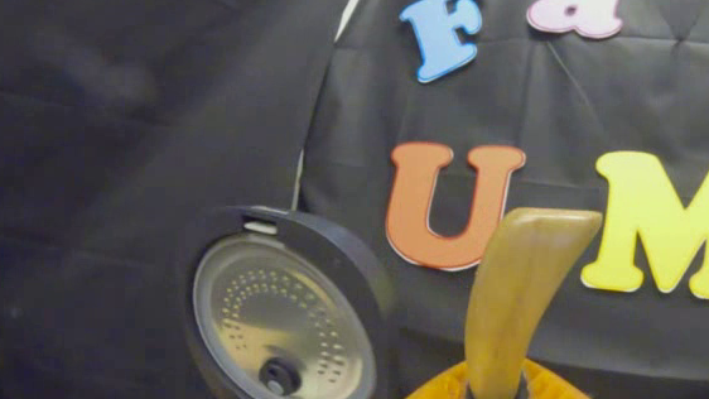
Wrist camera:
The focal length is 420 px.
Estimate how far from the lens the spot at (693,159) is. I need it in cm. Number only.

56.4

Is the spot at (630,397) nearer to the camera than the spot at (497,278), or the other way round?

spot at (497,278)

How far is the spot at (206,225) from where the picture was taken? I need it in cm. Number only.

39.6

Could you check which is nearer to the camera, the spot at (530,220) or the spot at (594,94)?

spot at (530,220)

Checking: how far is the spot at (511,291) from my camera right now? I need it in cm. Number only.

10.3

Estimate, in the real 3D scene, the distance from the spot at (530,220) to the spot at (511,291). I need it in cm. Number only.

2.3

